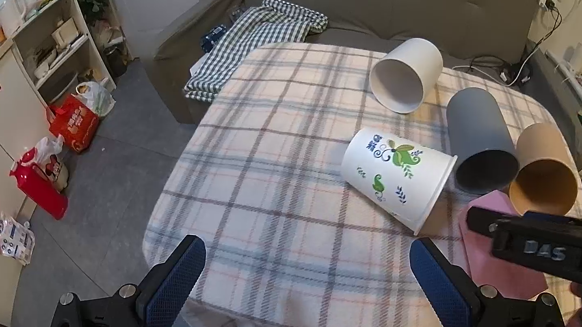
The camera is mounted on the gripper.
[request] Which direction of camera yaw, right or left, would take the printed cup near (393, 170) farther from the middle of the image?
[reply] left
[request] Suppose another picture is butted against this photo's right edge. Is the printed cup nearer that shared border than the opposite edge?
[reply] yes
